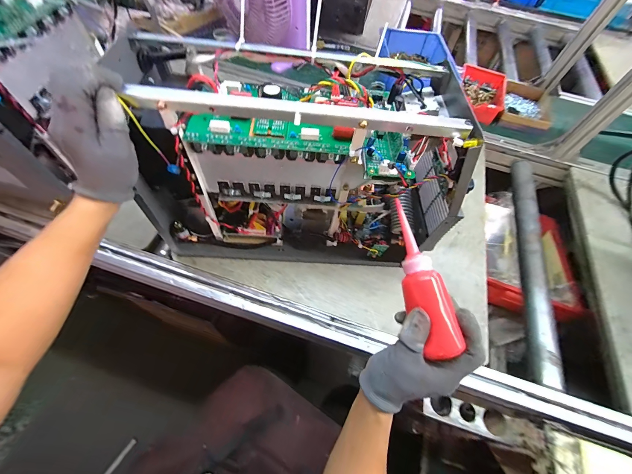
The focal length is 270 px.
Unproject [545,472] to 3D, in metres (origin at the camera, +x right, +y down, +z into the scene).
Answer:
(0.326, 0.335, 0.389)

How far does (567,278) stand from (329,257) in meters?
0.656

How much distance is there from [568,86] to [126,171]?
1.801 metres

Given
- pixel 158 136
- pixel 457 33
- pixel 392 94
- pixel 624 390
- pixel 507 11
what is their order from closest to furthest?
pixel 158 136, pixel 392 94, pixel 624 390, pixel 507 11, pixel 457 33

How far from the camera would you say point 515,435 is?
1.463ft

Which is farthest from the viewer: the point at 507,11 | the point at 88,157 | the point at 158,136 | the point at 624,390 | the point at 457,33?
the point at 457,33

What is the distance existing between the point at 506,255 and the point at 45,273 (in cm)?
96.5

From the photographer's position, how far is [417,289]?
0.282 meters

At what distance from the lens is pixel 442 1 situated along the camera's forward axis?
1.277 meters

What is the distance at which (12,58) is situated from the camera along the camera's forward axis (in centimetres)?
42.1

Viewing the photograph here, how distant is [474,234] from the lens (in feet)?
1.928

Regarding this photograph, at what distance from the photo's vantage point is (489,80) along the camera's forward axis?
859 mm

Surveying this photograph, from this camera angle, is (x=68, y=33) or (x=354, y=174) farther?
(x=68, y=33)

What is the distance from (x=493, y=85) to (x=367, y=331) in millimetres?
877

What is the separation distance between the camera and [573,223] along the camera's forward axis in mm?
698

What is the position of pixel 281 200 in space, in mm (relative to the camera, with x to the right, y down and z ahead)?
(-54, -57, 426)

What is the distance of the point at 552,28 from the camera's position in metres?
1.278

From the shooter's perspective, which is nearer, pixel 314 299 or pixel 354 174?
pixel 354 174

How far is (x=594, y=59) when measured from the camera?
125.5cm

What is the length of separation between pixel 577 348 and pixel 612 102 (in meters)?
0.551

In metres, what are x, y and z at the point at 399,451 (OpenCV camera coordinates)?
(0.233, 0.599, 0.763)

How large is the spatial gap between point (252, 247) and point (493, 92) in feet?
2.860
